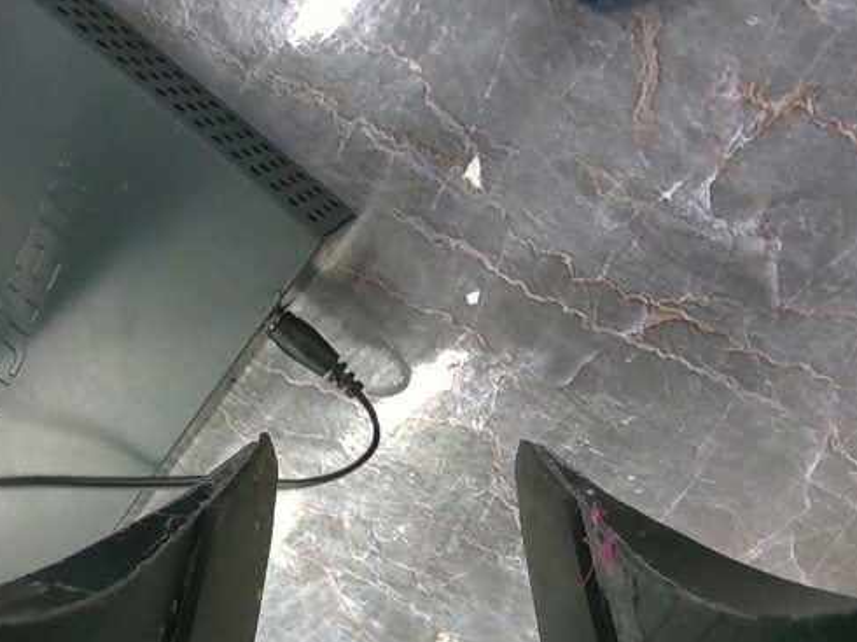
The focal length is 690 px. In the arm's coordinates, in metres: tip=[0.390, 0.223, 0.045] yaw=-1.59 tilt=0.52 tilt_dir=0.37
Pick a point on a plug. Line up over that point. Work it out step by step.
Plug: pixel (306, 345)
Where the gripper would land: (422, 399)
Offset right in the picture ≈ -0.024 m
Offset up in the picture ≈ 0.019 m
Picture right, in the arm's axes = (cos(yaw), sin(yaw)) = (cos(-1.59), sin(-1.59)) = (-0.019, -1.000)
Picture up, in the arm's axes = (-sin(yaw), cos(yaw)) = (1.000, -0.019)
Move = offset right · picture right + offset up · picture up = -0.024 · (-0.019, -1.000) + 0.019 · (1.000, -0.019) = (0.019, 0.024) m
Target = tip + move = (0.390, 0.223) + (0.019, 0.024) = (0.409, 0.247) m
Length of the move = √(0.019² + 0.024²) = 0.031 m
Already lined up (within 0.02 m)? 0.031 ≥ 0.02, so no
